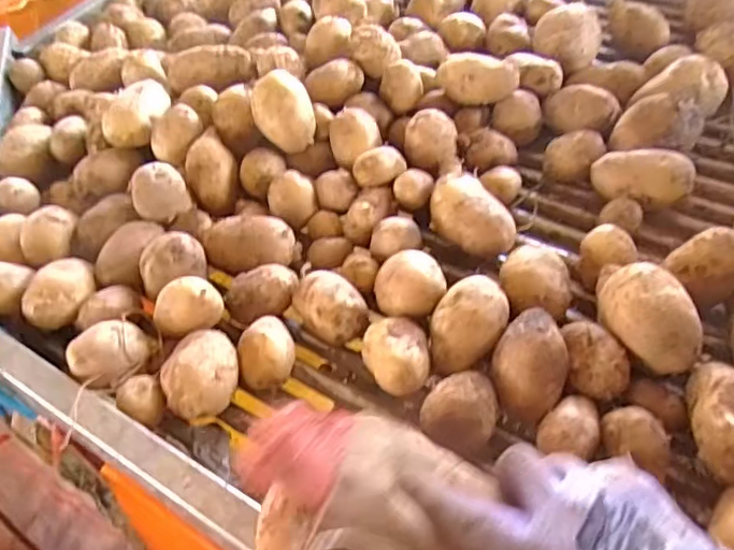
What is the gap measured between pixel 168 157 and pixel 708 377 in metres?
0.513

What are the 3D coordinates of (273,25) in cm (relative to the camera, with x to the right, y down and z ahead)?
(-12.2, -32.5, 82.0)

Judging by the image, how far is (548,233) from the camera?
1.963ft

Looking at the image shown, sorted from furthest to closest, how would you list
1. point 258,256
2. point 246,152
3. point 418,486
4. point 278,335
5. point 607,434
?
1. point 246,152
2. point 258,256
3. point 278,335
4. point 607,434
5. point 418,486

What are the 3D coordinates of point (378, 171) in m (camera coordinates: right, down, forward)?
(0.011, -0.097, 0.593)

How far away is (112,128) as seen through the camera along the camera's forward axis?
63.5 centimetres

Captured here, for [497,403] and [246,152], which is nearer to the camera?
[497,403]

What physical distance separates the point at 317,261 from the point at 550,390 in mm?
237

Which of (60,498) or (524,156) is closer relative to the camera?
(524,156)

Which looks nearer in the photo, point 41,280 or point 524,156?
point 41,280

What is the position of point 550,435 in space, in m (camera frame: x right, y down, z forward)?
(0.123, 0.108, 0.428)

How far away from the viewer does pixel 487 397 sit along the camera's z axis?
447 millimetres

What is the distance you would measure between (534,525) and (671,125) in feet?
1.456

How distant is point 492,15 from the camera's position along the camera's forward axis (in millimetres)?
765

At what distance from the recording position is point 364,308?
1.709 ft

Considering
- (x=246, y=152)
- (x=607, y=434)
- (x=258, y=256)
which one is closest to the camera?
(x=607, y=434)

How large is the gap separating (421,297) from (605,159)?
22.6 cm

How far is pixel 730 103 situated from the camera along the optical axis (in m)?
0.646

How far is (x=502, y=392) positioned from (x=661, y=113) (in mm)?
322

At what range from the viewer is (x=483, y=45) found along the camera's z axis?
29.38 inches

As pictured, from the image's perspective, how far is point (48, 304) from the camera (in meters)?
0.531

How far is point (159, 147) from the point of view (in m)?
0.641

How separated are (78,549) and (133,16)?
2.434 ft
